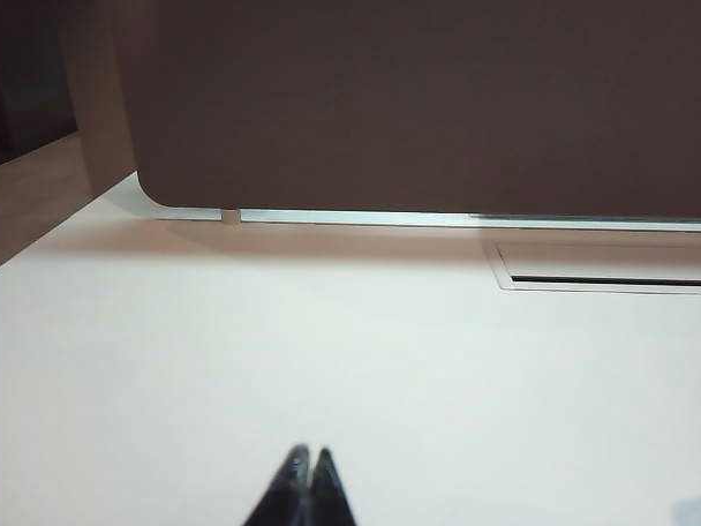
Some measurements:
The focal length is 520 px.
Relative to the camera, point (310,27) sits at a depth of 523 mm.
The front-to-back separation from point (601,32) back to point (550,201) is 95 mm.
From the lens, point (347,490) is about 293 mm away.
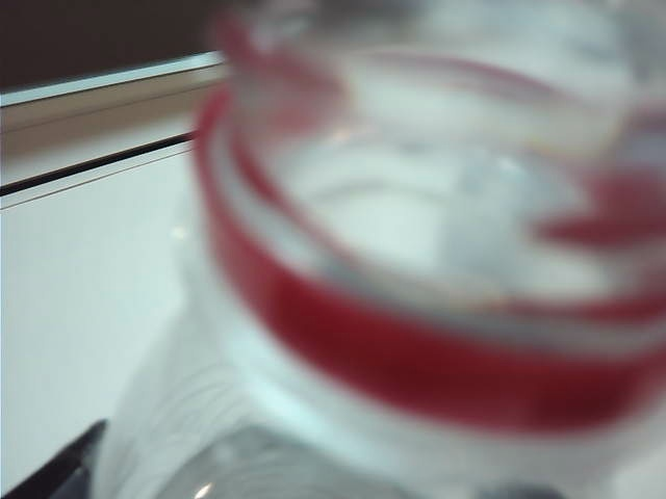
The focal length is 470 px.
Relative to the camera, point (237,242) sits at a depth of 370 mm.
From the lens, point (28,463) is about 209 mm away.
